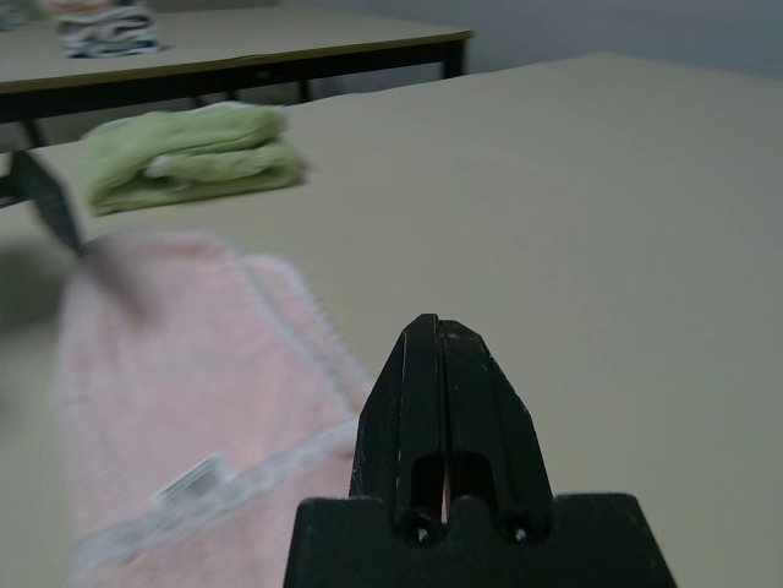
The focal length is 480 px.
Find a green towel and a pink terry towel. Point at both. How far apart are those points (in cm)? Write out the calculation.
Green towel: pixel (218, 150), depth: about 43.1 cm
Pink terry towel: pixel (200, 352), depth: about 23.6 cm
Gap in the image plane: about 16.9 cm
Depth gap = 43.1 - 23.6 = 19.5 cm
Distance = sqrt(gap in the image plane^2 + depth gap^2) = sqrt(16.9^2 + 19.5^2) = 25.8 cm
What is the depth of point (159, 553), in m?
0.155
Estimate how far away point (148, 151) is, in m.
0.409
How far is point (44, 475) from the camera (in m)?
0.188
